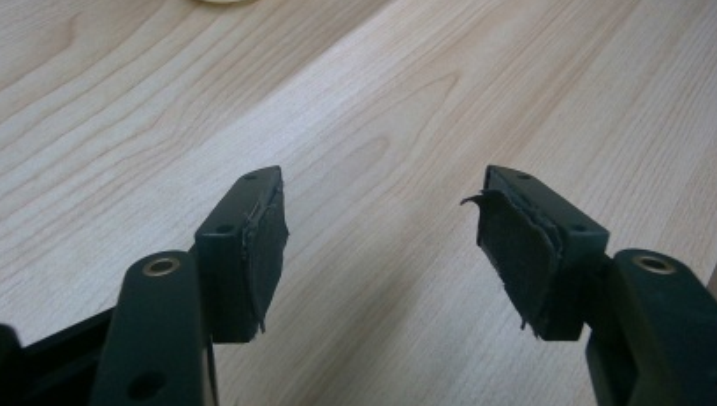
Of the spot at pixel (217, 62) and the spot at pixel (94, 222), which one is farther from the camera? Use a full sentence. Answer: Of the spot at pixel (94, 222) and the spot at pixel (217, 62), the one farther from the camera is the spot at pixel (217, 62).
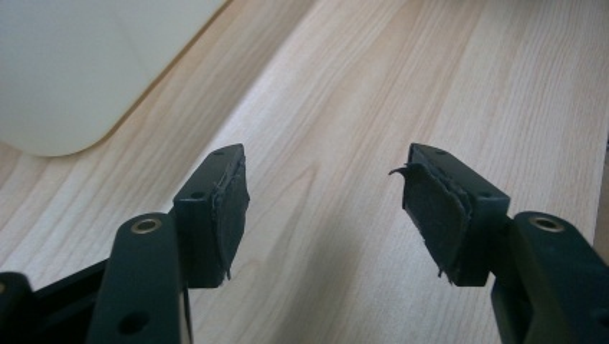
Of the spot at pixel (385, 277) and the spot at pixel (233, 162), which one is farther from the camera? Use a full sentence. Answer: Of the spot at pixel (233, 162) and the spot at pixel (385, 277), the one farther from the camera is the spot at pixel (385, 277).
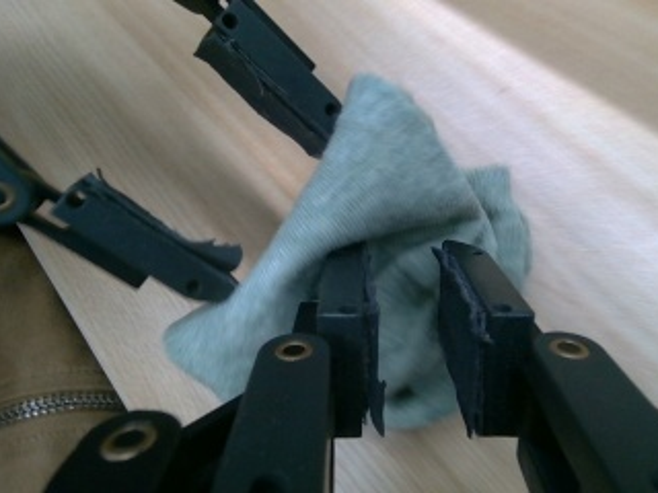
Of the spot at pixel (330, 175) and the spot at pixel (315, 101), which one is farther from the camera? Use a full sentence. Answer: Of the spot at pixel (315, 101) and the spot at pixel (330, 175), the one farther from the camera is the spot at pixel (315, 101).
